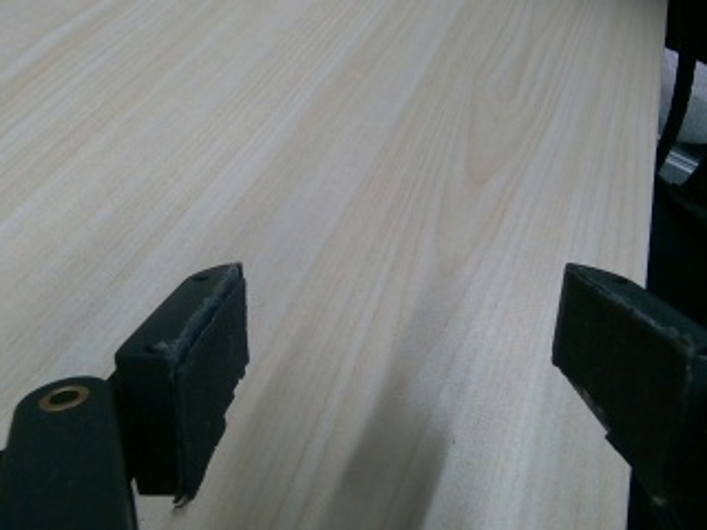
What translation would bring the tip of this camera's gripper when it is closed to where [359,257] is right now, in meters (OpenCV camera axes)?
(-0.009, -0.010, 0.038)

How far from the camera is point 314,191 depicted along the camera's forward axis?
0.161 metres

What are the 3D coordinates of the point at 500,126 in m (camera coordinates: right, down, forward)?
(0.060, -0.057, 0.195)

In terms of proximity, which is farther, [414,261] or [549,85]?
[549,85]

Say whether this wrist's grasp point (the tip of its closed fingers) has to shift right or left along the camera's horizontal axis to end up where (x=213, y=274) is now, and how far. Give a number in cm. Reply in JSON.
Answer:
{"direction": "left", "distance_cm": 3.8}

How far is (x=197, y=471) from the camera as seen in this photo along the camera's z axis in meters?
0.074

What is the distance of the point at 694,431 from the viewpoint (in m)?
0.064

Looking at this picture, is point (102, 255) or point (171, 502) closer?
point (171, 502)

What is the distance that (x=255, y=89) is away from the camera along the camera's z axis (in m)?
0.178

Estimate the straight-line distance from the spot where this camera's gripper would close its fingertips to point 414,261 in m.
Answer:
0.043

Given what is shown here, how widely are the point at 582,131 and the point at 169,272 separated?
6.94 inches

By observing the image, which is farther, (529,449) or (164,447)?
(529,449)

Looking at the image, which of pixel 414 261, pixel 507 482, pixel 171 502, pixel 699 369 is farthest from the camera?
pixel 414 261

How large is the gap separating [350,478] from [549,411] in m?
0.061

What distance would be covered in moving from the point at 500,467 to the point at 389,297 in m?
0.056

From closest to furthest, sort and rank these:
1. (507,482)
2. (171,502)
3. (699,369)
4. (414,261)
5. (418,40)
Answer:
1. (699,369)
2. (171,502)
3. (507,482)
4. (414,261)
5. (418,40)

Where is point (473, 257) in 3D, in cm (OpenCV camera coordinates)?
(4.0, -0.3, 16.0)

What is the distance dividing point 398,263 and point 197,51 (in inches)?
4.43

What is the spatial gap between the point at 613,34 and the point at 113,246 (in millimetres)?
262

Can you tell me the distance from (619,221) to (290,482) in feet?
0.497

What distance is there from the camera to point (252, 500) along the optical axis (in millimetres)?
113

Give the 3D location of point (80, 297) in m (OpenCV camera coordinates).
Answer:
(-0.073, 0.009, 0.128)

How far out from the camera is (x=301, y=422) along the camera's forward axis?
0.123 metres

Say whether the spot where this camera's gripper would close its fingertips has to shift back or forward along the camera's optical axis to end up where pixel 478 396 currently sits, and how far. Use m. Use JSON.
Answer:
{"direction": "forward", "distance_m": 0.023}

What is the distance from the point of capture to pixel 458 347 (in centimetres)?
14.2

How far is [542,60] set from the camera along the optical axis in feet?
0.737

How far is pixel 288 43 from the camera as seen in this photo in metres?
0.194
